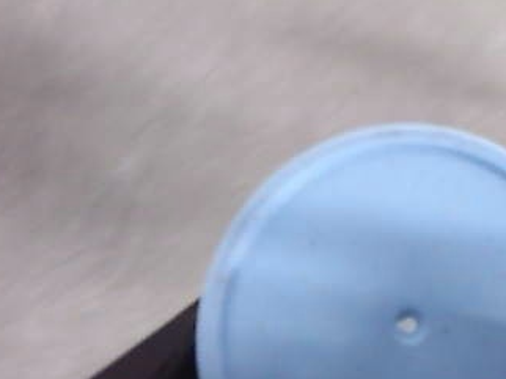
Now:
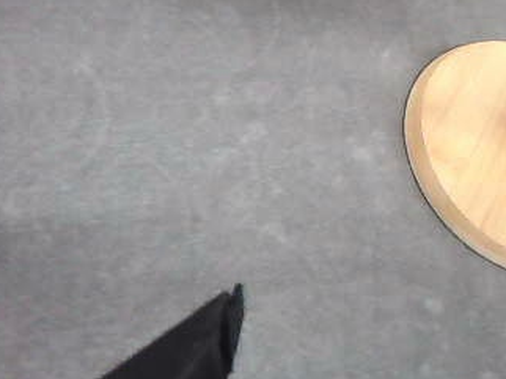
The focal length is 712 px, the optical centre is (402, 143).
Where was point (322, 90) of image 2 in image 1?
hidden
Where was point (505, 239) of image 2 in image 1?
out of view
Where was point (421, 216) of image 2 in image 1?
hidden
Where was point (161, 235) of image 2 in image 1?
hidden
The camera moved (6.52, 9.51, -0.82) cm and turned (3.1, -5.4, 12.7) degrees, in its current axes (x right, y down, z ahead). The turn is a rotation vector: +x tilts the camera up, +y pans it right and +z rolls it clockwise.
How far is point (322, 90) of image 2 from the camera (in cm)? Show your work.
Same point in image 1: hidden, so can't triangulate
Depth by eye: about 40.0 cm
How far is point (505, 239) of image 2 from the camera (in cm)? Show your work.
Same point in image 1: out of view, so can't triangulate
Depth by eye: about 38.4 cm
